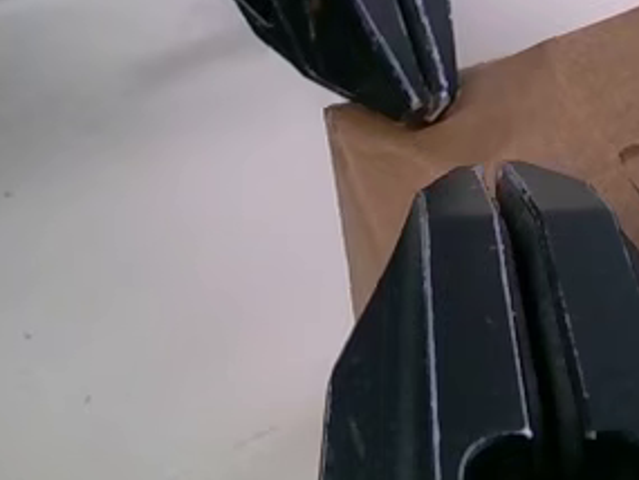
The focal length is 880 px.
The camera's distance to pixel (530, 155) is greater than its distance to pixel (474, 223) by 4 centimeters.
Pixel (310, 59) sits 12 centimeters from the camera.
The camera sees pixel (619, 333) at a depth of 7 centimeters.
